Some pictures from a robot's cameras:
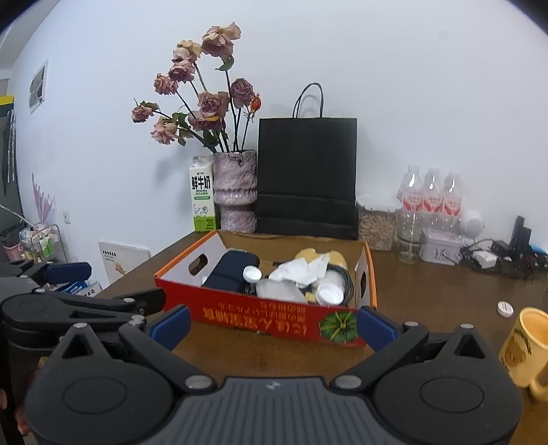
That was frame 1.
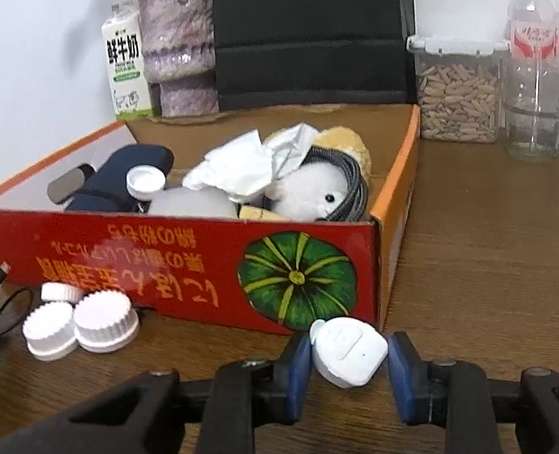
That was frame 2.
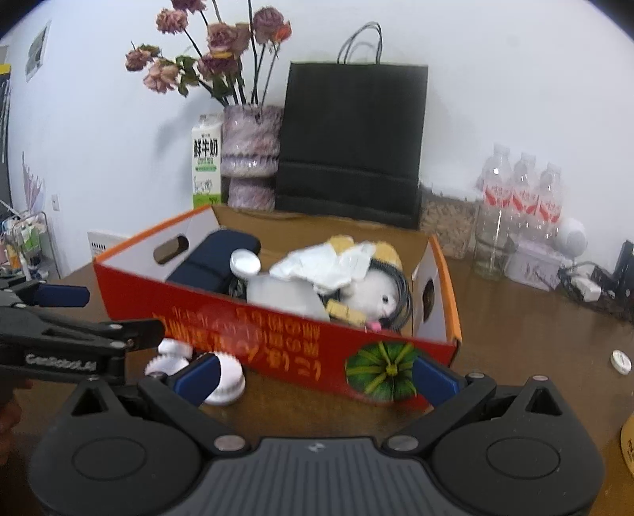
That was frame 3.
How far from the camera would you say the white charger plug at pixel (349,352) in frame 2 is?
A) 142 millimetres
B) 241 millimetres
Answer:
A
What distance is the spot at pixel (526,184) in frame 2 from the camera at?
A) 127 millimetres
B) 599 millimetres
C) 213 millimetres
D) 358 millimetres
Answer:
D
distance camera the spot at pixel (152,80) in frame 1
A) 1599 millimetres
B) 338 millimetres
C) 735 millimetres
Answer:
C
